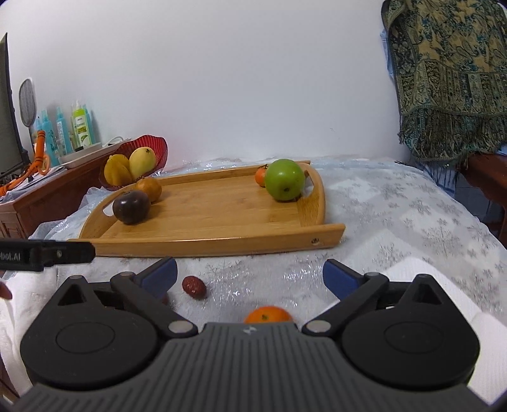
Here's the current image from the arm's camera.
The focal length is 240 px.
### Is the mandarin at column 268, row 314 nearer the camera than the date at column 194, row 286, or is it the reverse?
That's the mandarin.

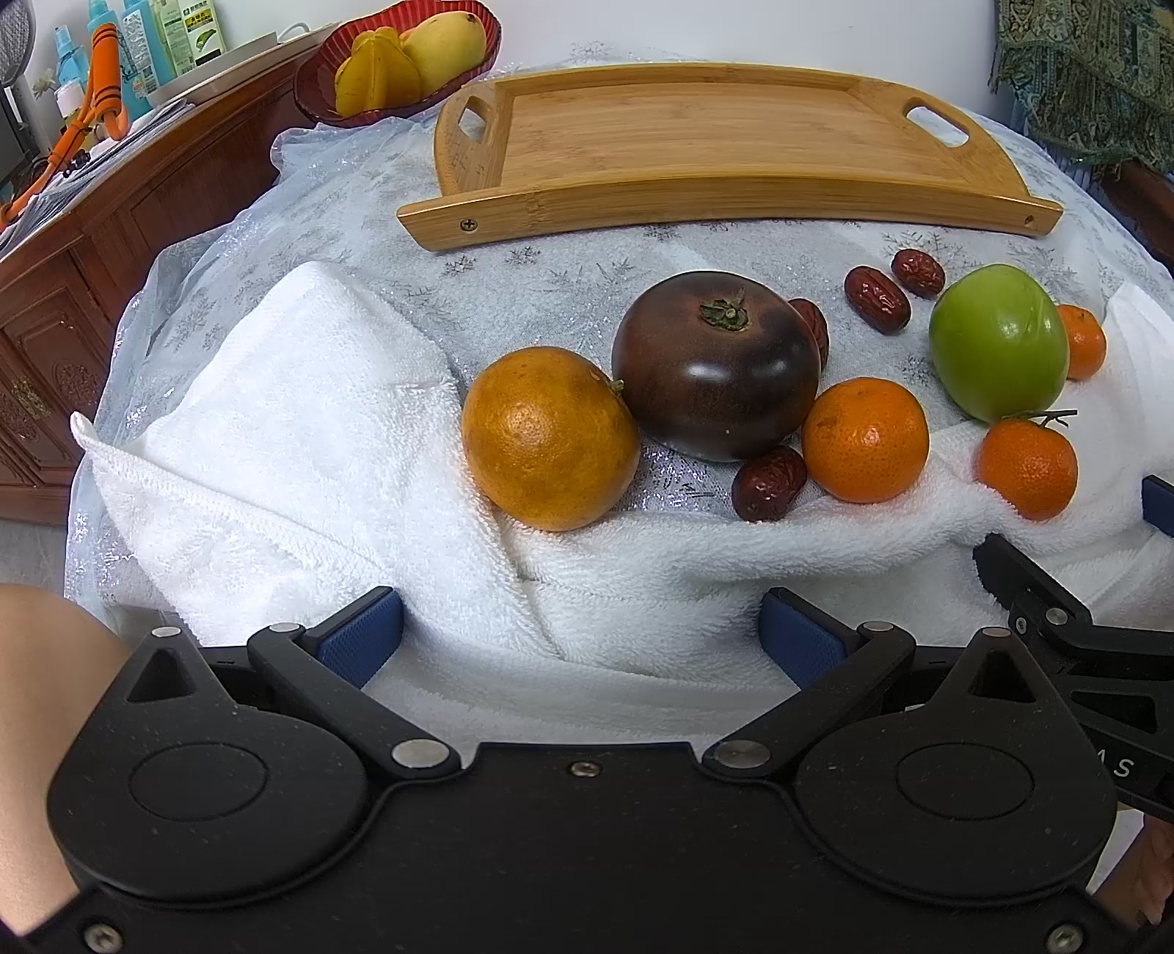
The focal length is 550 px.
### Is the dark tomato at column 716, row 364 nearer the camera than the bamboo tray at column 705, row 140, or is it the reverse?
That's the dark tomato.

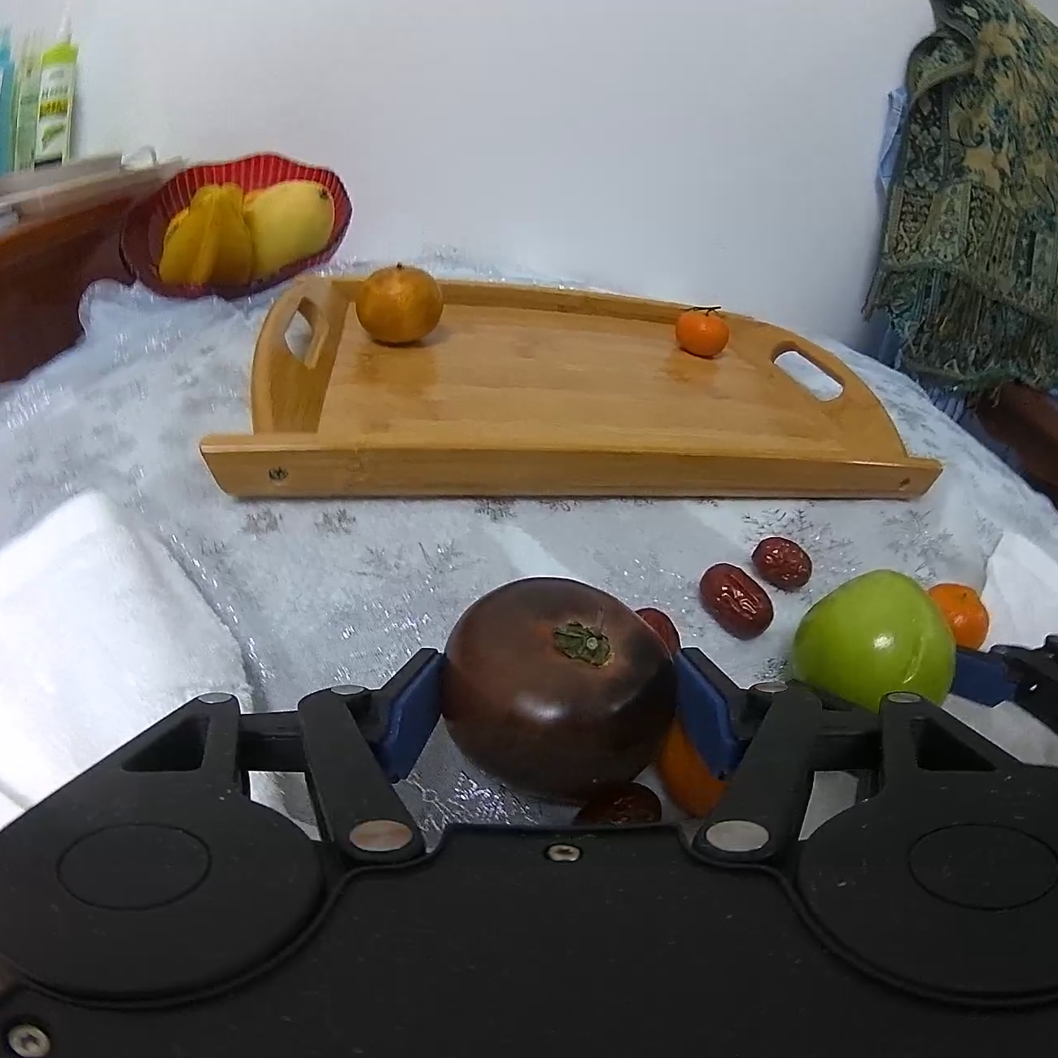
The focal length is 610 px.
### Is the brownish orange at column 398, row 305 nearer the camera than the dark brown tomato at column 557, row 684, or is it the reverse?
That's the dark brown tomato.

